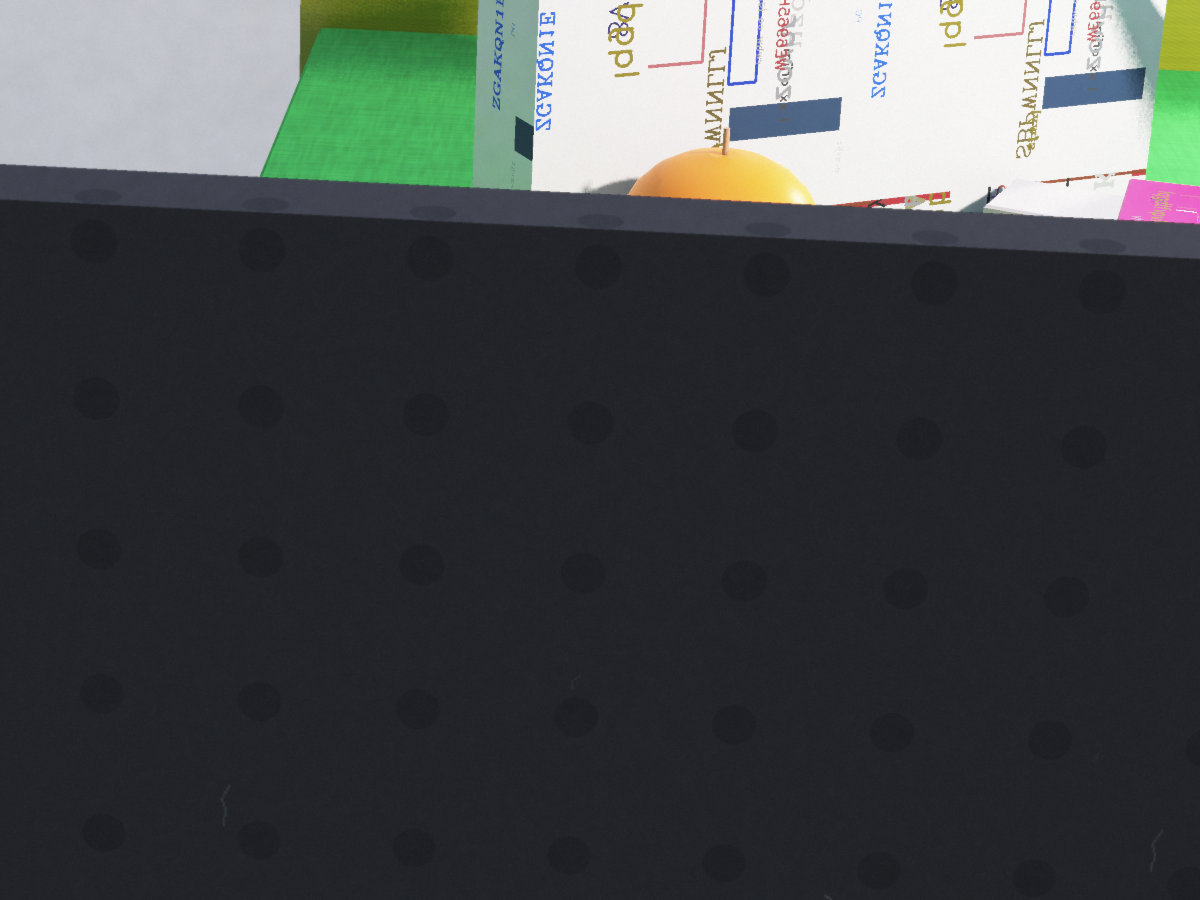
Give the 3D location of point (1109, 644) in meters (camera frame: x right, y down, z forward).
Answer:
(0.090, 0.035, 0.536)

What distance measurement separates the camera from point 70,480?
528 millimetres

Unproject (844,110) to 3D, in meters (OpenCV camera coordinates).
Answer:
(0.098, -0.136, 1.211)

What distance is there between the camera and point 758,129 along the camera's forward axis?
1195 millimetres

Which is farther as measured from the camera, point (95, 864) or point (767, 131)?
point (767, 131)

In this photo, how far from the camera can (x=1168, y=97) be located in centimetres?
153.4

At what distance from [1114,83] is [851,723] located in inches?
30.48

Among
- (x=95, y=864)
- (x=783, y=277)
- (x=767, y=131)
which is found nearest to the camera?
(x=783, y=277)

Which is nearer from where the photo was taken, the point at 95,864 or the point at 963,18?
the point at 95,864

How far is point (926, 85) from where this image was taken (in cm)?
122.5

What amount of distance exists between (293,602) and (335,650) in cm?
1.2

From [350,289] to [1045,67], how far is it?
0.782 meters

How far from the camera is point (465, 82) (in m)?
1.497

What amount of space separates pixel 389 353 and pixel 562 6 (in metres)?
0.635

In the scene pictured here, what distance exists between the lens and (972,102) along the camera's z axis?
1239mm

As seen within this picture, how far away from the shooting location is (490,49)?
1.172 meters

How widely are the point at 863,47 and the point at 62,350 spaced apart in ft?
2.389

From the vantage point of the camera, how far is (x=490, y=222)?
50.9cm

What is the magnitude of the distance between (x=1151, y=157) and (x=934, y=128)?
0.232 meters

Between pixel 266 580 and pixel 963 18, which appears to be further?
pixel 963 18

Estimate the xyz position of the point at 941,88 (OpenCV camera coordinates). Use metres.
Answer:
(0.139, -0.147, 1.229)

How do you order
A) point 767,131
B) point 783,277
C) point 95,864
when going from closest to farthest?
point 783,277, point 95,864, point 767,131

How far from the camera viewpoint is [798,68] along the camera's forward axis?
3.916 feet
